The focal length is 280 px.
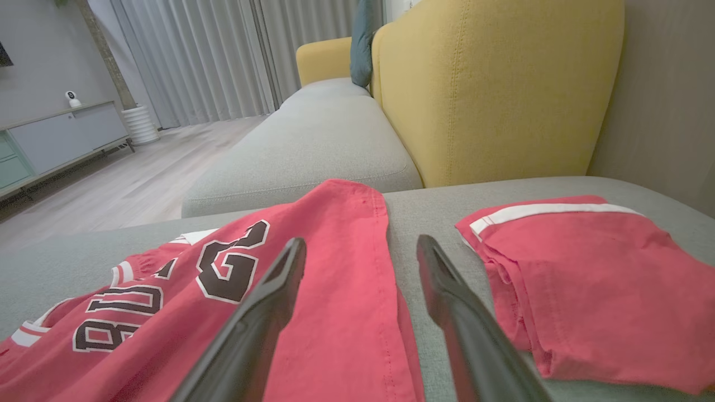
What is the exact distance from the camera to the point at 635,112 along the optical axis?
1.422 feet

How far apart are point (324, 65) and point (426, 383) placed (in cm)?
282.4

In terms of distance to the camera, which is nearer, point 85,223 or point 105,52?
point 85,223

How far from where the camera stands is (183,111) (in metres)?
3.49

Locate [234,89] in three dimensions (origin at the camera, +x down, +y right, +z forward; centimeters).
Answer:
(-166.0, -153.5, 338.2)

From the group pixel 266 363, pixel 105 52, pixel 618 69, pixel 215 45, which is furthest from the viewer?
pixel 215 45

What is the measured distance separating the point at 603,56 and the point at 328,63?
8.137ft

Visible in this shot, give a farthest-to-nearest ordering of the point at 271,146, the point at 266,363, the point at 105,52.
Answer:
the point at 105,52 > the point at 271,146 > the point at 266,363

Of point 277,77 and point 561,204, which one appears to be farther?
point 277,77

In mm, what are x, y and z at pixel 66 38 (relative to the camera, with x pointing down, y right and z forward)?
(-1651, -2597, 2264)

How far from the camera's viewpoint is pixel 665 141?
1.301 feet

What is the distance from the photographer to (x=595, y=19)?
392 mm

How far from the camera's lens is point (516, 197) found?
1.201 feet

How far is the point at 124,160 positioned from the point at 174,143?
46.9cm

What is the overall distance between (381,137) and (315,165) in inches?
9.13

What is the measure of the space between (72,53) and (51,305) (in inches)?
135.51

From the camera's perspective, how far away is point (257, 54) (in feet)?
10.41

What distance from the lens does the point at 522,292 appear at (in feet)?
0.59

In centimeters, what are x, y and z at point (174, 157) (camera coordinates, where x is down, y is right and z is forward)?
(-55.5, -154.2, 228.4)

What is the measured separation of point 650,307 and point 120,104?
395.1 centimetres

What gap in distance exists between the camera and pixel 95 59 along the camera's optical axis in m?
2.55

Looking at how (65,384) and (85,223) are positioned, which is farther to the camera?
(85,223)

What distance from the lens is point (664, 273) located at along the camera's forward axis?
182mm
